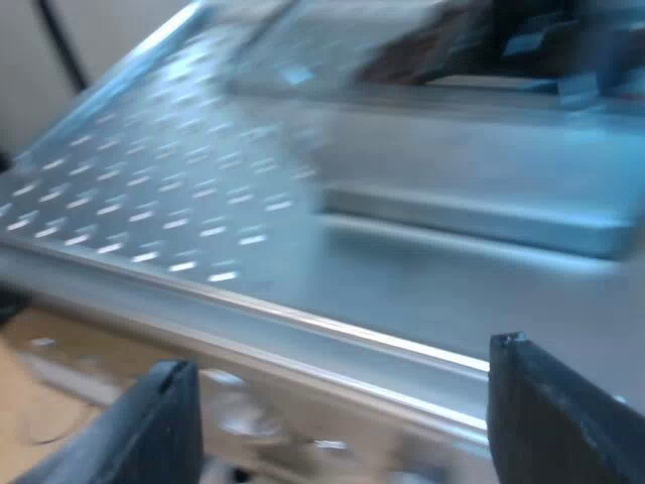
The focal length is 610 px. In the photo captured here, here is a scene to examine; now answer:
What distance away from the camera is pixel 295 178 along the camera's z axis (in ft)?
0.76

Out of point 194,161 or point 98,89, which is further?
point 98,89

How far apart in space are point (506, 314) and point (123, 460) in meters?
0.12

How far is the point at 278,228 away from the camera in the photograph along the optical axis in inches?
8.45

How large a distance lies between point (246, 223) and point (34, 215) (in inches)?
3.80

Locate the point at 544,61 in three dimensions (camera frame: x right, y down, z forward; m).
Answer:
(0.067, -0.061, 0.196)

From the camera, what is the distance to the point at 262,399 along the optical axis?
19.5 cm

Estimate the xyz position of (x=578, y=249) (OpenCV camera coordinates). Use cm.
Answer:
(7.0, -0.1, 17.5)

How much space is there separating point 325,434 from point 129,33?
4.774 feet

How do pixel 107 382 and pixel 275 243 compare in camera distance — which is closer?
pixel 275 243

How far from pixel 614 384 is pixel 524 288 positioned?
0.04 meters

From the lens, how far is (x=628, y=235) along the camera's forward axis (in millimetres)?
169

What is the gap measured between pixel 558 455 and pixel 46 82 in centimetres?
207.4

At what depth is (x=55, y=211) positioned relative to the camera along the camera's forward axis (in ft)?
0.83

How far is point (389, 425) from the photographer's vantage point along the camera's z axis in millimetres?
165

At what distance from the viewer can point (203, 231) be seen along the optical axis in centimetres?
22.1

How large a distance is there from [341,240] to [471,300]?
1.95 inches

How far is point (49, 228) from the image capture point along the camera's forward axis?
243 mm

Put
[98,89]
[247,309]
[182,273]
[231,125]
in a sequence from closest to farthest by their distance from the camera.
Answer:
[247,309] < [182,273] < [231,125] < [98,89]

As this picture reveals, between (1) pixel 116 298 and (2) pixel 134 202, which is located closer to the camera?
(1) pixel 116 298

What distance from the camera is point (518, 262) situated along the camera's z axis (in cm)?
18.1

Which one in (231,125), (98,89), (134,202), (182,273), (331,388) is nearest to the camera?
(331,388)

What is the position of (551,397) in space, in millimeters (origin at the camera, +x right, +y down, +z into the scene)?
(32, 21, 90)
